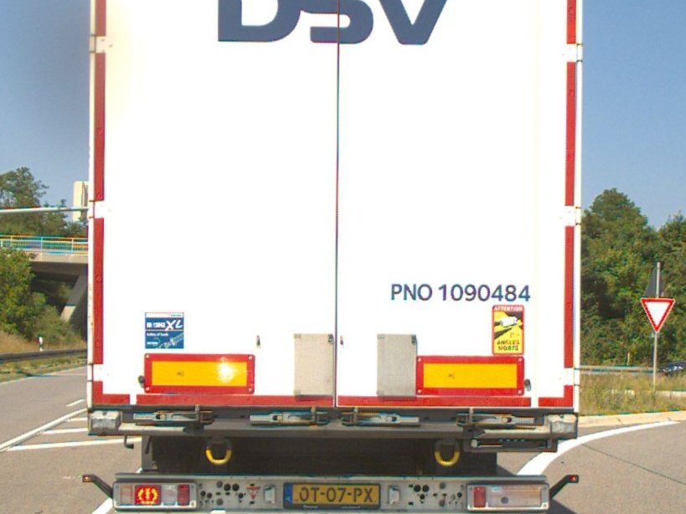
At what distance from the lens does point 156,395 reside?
690 cm

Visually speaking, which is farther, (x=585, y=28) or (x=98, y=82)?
(x=585, y=28)

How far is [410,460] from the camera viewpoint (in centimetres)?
950

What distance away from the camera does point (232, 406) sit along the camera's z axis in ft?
22.9

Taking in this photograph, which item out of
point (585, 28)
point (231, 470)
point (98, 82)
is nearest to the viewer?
point (98, 82)

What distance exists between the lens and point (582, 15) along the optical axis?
7.14 metres

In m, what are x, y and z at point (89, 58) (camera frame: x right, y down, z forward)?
(-1.28, -0.96, 6.89)

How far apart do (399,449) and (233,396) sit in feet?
7.32

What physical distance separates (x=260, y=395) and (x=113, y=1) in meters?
2.11

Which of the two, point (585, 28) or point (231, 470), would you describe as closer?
point (585, 28)

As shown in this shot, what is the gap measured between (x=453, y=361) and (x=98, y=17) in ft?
7.98

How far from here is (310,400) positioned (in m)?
6.92

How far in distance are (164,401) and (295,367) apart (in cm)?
81

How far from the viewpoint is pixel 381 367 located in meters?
7.33

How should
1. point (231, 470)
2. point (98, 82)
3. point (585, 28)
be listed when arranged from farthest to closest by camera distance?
point (231, 470) > point (585, 28) > point (98, 82)

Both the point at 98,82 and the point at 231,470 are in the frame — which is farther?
the point at 231,470

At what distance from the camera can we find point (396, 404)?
6932 mm

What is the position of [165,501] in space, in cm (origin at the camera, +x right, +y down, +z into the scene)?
(-94, 123, 708)

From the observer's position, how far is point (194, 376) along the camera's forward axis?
6.89 metres

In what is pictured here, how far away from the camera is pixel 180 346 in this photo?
7219 millimetres

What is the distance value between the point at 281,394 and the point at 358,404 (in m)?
0.40

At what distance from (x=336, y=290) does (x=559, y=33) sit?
1.73 m

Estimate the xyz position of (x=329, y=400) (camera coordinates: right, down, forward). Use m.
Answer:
(-0.07, 0.70, 6.92)
